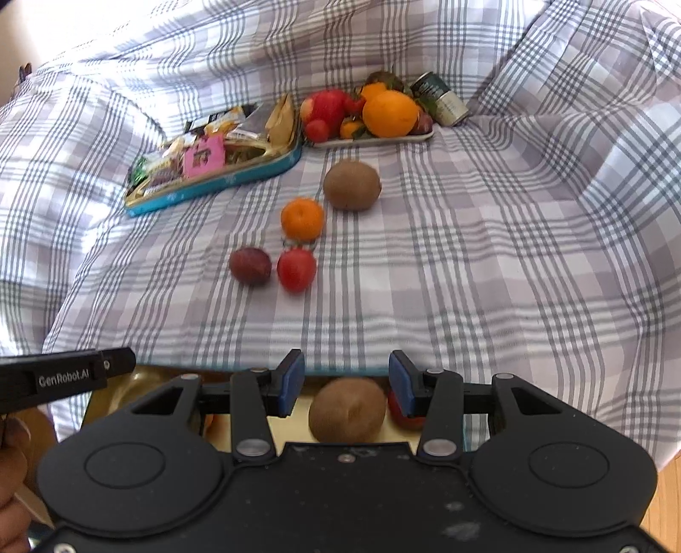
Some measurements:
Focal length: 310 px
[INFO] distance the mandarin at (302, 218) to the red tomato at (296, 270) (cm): 6.1
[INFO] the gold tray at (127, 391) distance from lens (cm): 23.6
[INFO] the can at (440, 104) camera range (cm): 43.5
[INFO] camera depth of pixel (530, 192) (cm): 31.1
